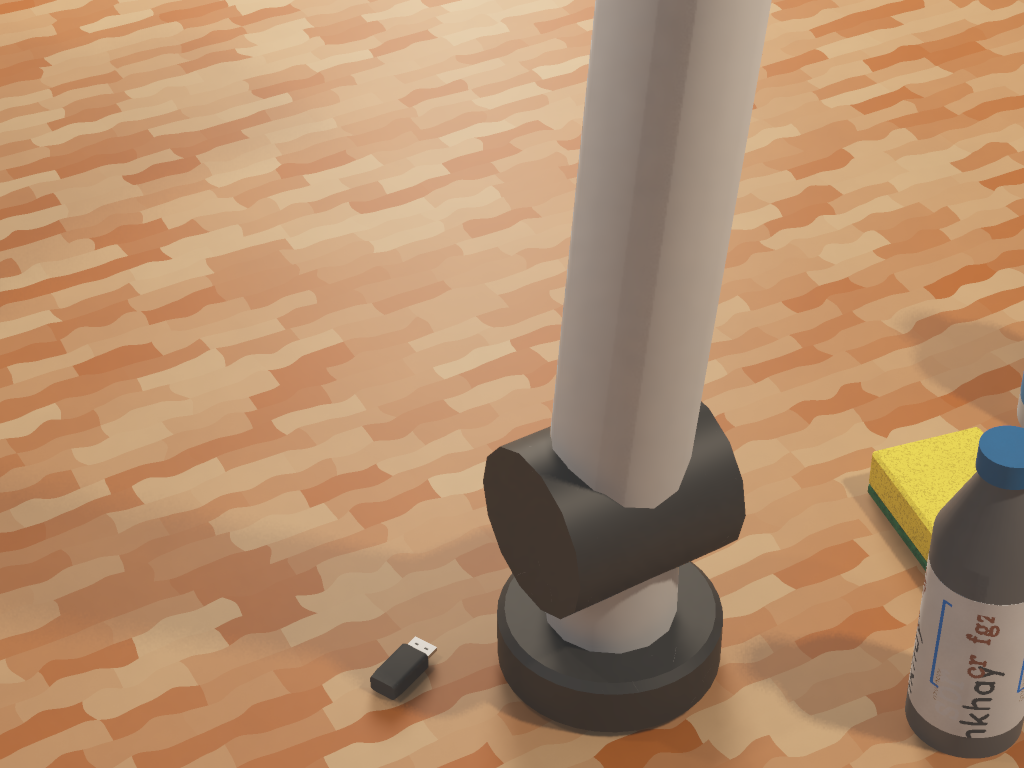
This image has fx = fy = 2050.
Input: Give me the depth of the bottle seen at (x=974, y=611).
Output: 37.5 inches
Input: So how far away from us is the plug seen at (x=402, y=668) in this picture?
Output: 41.3 inches
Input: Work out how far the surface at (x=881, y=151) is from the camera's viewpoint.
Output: 57.4 inches
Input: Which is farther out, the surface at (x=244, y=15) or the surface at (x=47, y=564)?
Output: The surface at (x=244, y=15)
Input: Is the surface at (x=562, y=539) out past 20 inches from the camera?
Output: Yep
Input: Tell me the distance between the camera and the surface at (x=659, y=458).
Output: 37.0 inches
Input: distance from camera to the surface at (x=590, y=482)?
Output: 37.5 inches
